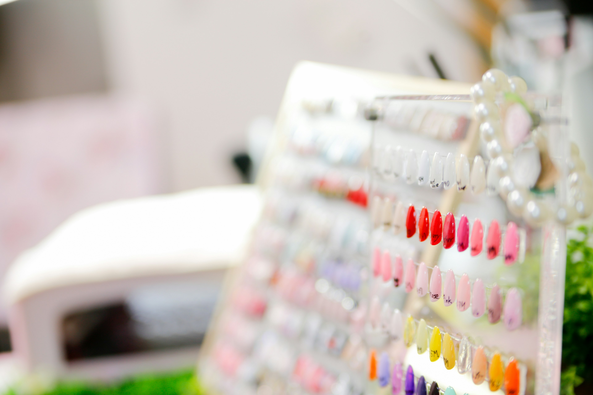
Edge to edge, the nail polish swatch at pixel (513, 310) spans 0.012 m.
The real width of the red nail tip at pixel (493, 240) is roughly 0.009 m.
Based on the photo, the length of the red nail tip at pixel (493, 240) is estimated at 0.025 m.
